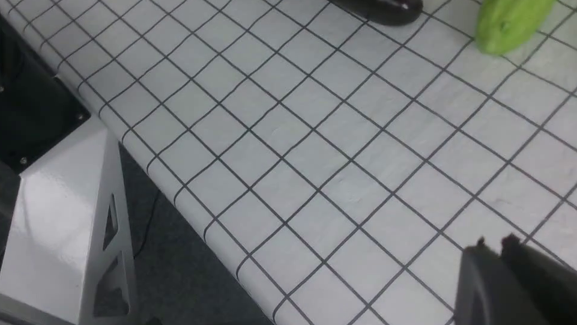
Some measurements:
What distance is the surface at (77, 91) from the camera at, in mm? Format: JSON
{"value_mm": 581}

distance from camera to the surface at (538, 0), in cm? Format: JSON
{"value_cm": 45.3}

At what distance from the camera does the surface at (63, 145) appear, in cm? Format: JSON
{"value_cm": 55.7}

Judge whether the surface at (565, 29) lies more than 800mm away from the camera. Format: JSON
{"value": false}

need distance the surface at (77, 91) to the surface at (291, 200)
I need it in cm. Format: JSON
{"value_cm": 28.1}

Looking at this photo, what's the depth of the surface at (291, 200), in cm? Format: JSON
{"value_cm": 45.7}

